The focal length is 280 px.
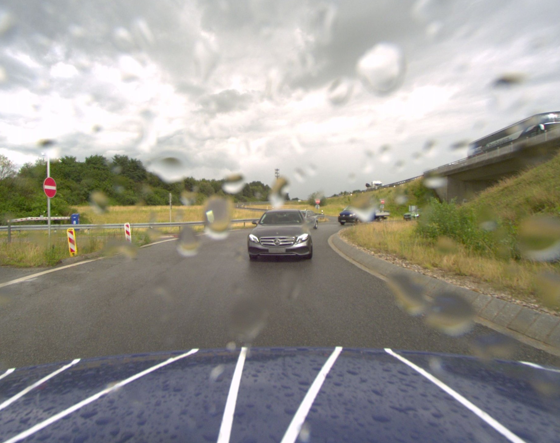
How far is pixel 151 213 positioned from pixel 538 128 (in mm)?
50408

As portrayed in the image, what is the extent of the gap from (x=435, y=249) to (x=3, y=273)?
12814 millimetres

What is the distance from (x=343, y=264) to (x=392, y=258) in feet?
4.10

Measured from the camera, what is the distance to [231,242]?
13445mm

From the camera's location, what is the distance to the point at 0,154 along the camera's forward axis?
26438 mm

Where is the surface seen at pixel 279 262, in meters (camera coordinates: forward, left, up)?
(8.15, 0.09, -1.17)

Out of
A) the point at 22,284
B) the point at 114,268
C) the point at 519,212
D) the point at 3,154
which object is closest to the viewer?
the point at 22,284

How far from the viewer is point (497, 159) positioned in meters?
31.9

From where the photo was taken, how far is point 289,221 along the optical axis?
1155cm

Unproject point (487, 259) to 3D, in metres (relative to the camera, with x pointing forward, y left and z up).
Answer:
(8.19, -5.32, -0.98)

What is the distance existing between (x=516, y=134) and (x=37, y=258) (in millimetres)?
42314

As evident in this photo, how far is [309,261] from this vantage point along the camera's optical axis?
329 inches

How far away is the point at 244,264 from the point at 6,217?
29166 millimetres

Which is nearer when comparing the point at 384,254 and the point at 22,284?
the point at 22,284

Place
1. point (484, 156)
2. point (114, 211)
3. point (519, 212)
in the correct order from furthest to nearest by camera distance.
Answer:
point (114, 211), point (484, 156), point (519, 212)

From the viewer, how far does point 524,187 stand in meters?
15.8

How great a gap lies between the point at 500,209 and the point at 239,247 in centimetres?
1238

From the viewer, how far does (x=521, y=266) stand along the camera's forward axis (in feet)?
24.6

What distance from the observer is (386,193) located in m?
68.4

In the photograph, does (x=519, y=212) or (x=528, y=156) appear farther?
(x=528, y=156)

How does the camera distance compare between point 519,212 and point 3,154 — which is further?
point 3,154

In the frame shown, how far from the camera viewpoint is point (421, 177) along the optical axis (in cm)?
5301

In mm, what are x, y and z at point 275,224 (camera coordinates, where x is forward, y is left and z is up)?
(10370, 272, -111)
